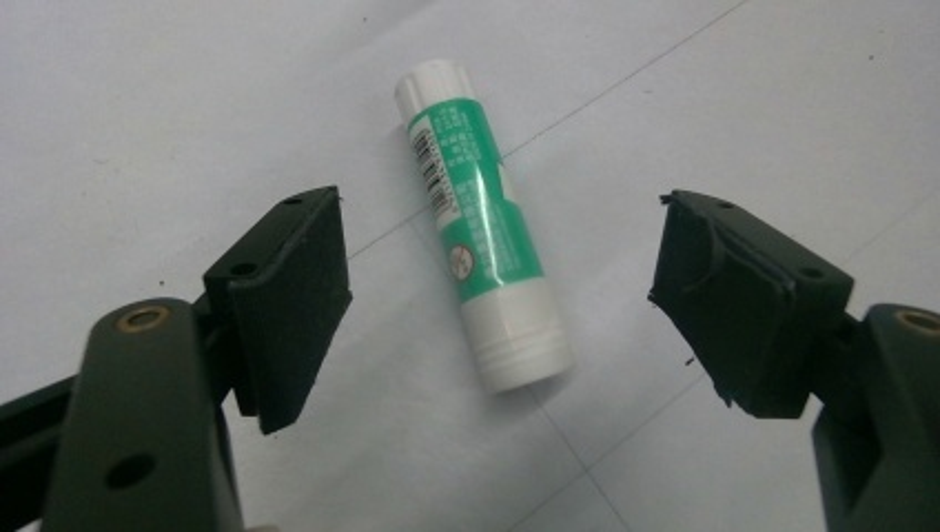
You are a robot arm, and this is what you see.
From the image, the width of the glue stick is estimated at 2.3 centimetres.
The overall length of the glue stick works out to 9.6 centimetres.
